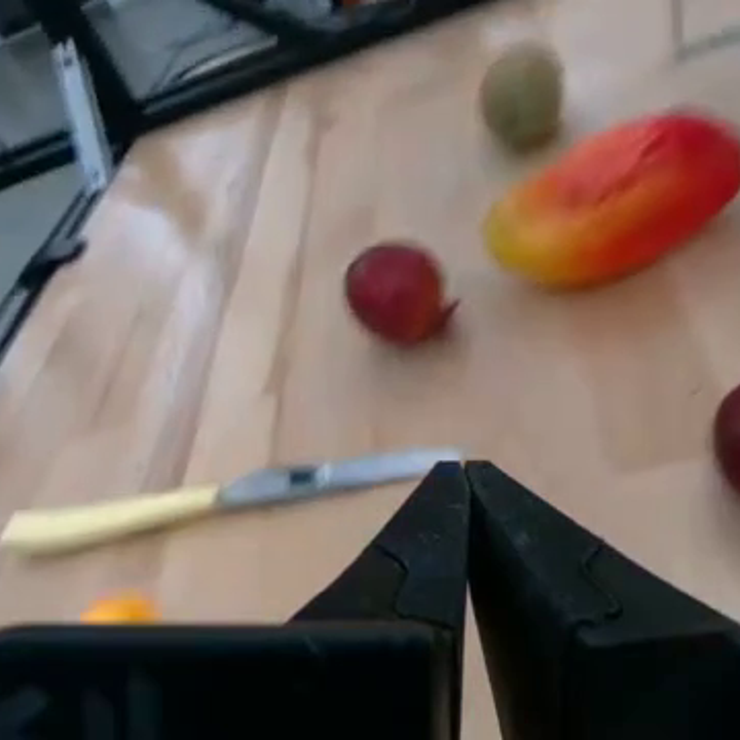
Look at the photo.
[request] will need to grip the red-orange-yellow oblong fruit, how wide is it
[reply] I'd put it at 6.5 cm.
[request] From where this photo was taken, how far away is the red-orange-yellow oblong fruit?
[reply] 28.3 cm.
[request] Let me know the length of the red-orange-yellow oblong fruit.
[reply] Approximately 11.3 cm.
